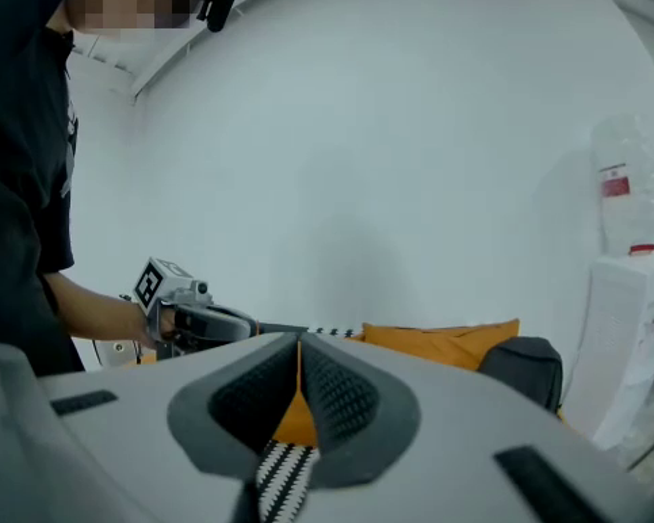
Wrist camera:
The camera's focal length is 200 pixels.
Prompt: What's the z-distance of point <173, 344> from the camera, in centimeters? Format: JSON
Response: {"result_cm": 22.8}

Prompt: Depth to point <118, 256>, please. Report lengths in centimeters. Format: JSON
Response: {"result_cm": 121.5}

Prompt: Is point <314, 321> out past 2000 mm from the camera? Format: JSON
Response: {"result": false}

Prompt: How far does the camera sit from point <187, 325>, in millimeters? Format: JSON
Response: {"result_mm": 221}

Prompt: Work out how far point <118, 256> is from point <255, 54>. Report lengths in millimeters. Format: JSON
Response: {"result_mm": 1884}

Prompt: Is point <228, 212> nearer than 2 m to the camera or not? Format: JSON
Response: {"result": true}

